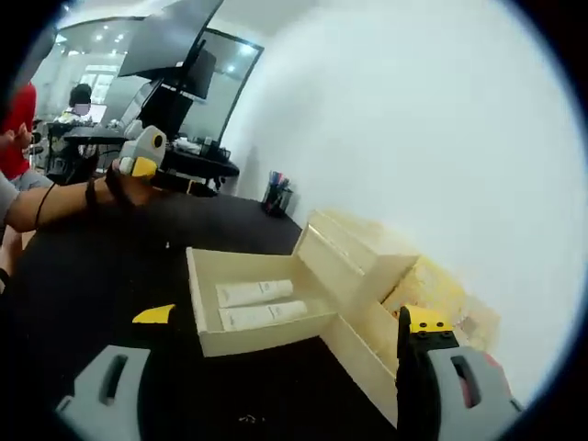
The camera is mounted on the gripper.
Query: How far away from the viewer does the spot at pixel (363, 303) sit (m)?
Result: 0.242 metres
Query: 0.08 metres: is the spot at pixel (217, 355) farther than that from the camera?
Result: yes
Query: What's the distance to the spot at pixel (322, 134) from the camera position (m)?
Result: 0.640 metres
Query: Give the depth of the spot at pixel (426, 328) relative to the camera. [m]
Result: 0.069 metres
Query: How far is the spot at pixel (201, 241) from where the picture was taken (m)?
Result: 0.345 metres
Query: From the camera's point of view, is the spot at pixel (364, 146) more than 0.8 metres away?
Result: no
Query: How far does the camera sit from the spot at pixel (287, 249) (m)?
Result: 0.468 metres
